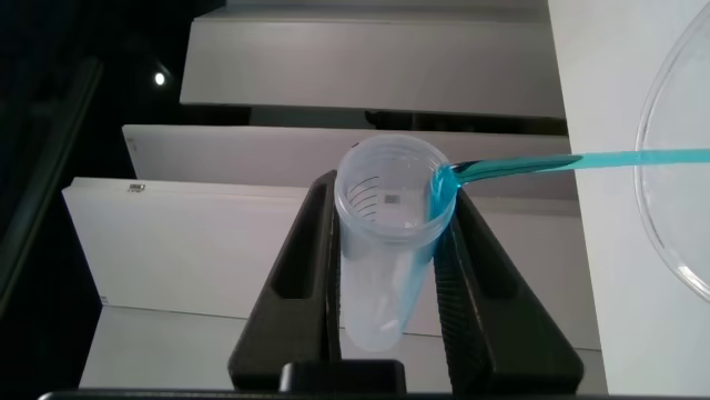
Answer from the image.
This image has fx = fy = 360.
Q: Does the spot at (x=448, y=80) appear deeper in the image than the spot at (x=530, y=193)?
A: Yes.
Q: Estimate how far from the lens the spot at (x=114, y=322) is. [millimeters] Number only.
A: 1152
Q: What's the depth of the spot at (x=356, y=71) in this frame, in millimeters? Number only.
A: 1535
